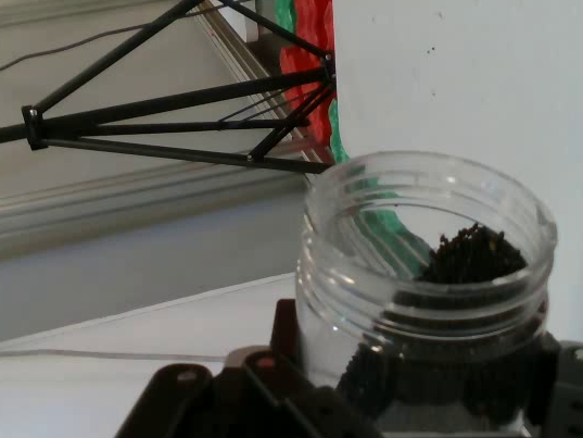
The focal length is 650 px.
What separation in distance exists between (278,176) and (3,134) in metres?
0.492

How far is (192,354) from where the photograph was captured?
86.6 centimetres

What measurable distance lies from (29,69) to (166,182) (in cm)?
131.4

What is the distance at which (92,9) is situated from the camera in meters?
2.901

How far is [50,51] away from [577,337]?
7.448 ft

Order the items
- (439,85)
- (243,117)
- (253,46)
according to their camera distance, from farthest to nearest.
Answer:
(253,46) → (243,117) → (439,85)

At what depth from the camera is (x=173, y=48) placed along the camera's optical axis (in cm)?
209.9

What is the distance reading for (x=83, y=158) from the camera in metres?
1.425

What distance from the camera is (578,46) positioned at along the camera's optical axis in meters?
0.391

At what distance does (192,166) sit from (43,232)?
28.2 cm

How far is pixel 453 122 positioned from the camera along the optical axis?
562 millimetres

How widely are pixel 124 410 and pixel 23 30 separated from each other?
2.314 m

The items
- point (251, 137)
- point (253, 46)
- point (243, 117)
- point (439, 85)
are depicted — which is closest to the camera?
point (439, 85)

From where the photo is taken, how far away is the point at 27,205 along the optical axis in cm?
112.2

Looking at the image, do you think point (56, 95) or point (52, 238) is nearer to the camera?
point (56, 95)

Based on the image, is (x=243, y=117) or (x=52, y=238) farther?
(x=243, y=117)

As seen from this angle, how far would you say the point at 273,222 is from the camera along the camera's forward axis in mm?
1129

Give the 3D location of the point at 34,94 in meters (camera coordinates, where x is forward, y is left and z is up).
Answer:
(1.986, 0.782, 0.380)

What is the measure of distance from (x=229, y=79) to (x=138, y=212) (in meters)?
0.718

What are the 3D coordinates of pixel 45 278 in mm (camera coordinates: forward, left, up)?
(1052, 397, -96)

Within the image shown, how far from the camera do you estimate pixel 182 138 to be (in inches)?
57.06

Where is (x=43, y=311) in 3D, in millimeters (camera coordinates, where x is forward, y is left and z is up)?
(978, 370, -138)

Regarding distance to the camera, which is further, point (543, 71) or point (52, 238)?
point (52, 238)
